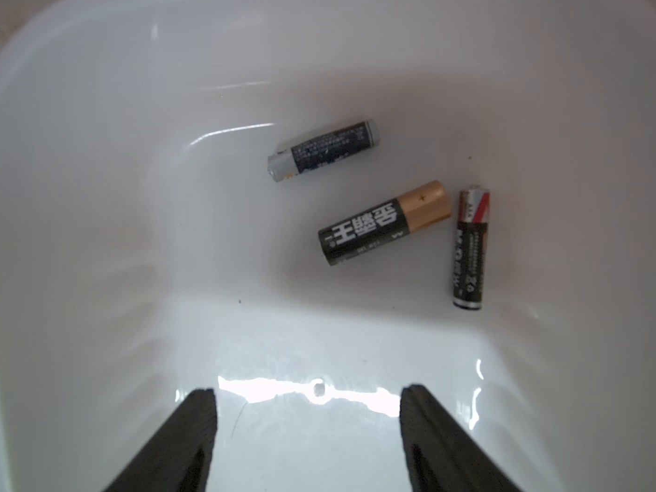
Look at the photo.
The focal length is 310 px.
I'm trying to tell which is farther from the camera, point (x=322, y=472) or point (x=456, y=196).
Point (x=322, y=472).
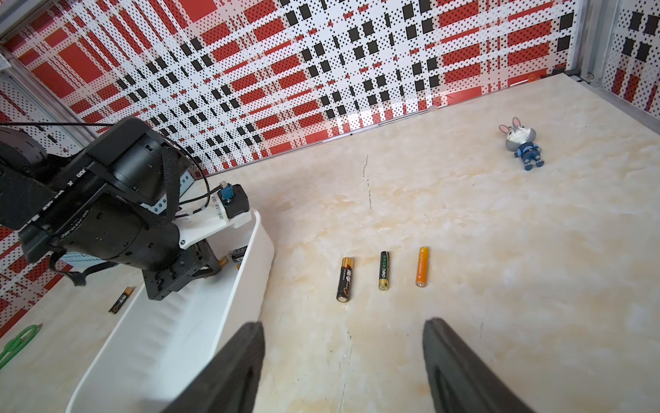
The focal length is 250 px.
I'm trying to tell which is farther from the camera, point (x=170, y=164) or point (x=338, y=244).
Point (x=338, y=244).
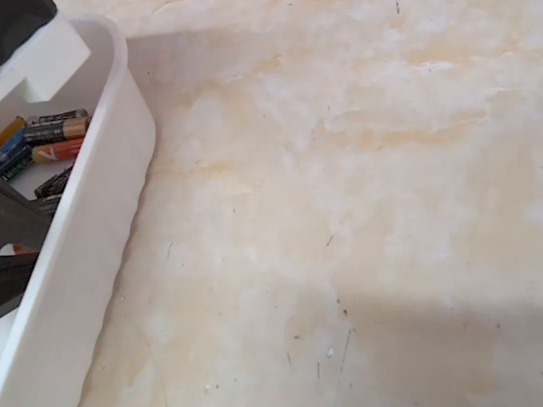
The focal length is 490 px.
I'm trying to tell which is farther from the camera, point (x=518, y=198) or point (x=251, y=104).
Point (x=251, y=104).
